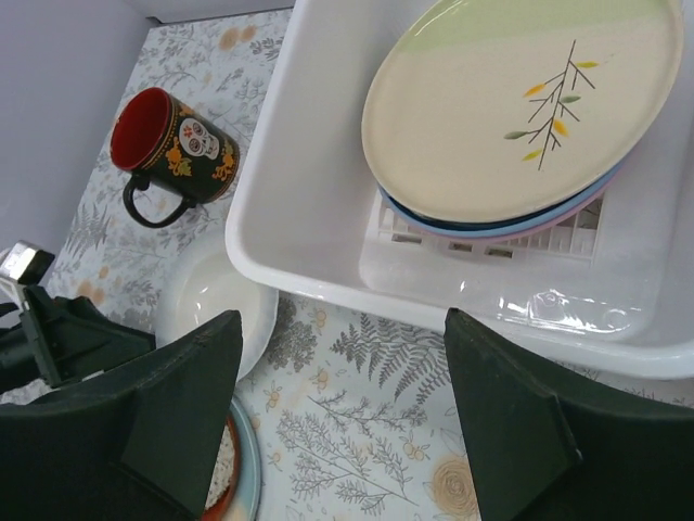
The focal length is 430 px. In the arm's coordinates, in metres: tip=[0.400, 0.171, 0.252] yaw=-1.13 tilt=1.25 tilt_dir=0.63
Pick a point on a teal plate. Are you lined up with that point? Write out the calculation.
Teal plate: pixel (246, 498)
Where the gripper would land, going straight down: (488, 370)
Gap right in the picture ≈ -0.238 m
Gap up in the picture ≈ -0.113 m
Picture right, in the arm's axes = (cos(yaw), sin(yaw)) = (cos(-1.13), sin(-1.13)) = (0.427, -0.904)
Picture up, in the arm's axes = (-sin(yaw), cos(yaw)) = (0.904, 0.427)
Move = gap right × picture right + gap up × picture up = -0.238 × (0.427, -0.904) + (-0.113) × (0.904, 0.427) = (-0.204, 0.167) m
Target = tip + move = (0.400, 0.171) + (-0.204, 0.167) = (0.196, 0.338) m
Length of the move = √((-0.204)² + 0.167²) = 0.264 m
Lined up (within 0.02 m)? 0.264 ≥ 0.02, so no
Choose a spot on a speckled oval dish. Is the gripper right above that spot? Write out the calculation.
Speckled oval dish: pixel (504, 103)
Where the gripper would land, going straight down: (488, 370)
Gap right in the picture ≈ 0.050 m
Gap up in the picture ≈ 0.169 m
Picture right, in the arm's axes = (cos(yaw), sin(yaw)) = (cos(-1.13), sin(-1.13)) = (0.427, -0.904)
Picture up, in the arm's axes = (-sin(yaw), cos(yaw)) = (0.904, 0.427)
Move = gap right × picture right + gap up × picture up = 0.050 × (0.427, -0.904) + 0.169 × (0.904, 0.427) = (0.174, 0.027) m
Target = tip + move = (0.400, 0.171) + (0.174, 0.027) = (0.574, 0.198) m
Length of the move = √(0.174² + 0.027²) = 0.176 m
Lined up (within 0.02 m)? 0.176 ≥ 0.02, so no
